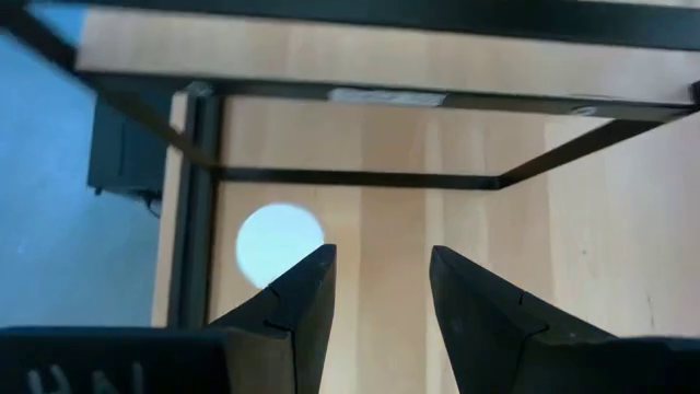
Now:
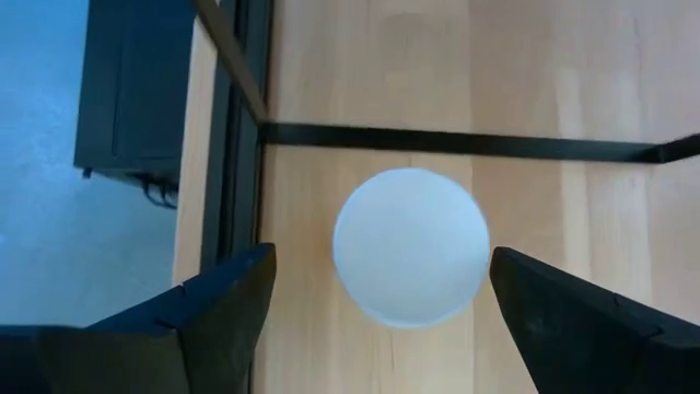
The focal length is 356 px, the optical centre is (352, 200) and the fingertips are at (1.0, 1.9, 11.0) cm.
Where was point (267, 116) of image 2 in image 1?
[218, 164]
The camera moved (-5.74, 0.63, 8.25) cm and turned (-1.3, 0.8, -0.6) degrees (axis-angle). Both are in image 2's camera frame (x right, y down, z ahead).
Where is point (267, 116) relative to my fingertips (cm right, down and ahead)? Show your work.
Same point in image 1: (218, 164)
Lens distortion: small
With the camera's turn undone = (218, 164) rotated by (1.3, -0.8, 0.6) degrees = (212, 154)
Parallax in x = 212 − 267 = -55 px
Pixels from centre = 212 − 352 = -140 px
Depth = (focal length × move right − pixels from centre × move ahead) ÷ parallax = (356 × (-5.74) − (-140) × 8.25) ÷ (-55) = (-2043.44 − (-1155)) ÷ (-55) = -888.44 ÷ (-55) = 16.2 cm
Right of the camera = (x − centre x) × depth ÷ focal length = (267 − 352) × 16.2 ÷ 356 = -3.9 cm
Down from the camera = (y − centre y) × depth ÷ focal length = (116 − 200) × 16.2 ÷ 356 = -3.8 cm
From the fingertips = (right, down, depth) − fingertips = (-3.9, -3.8, 16.2) − (1.0, 1.9, 11.0) = (-4.9, -5.7, 5.2) cm
Is that point where the fingertips would close? no
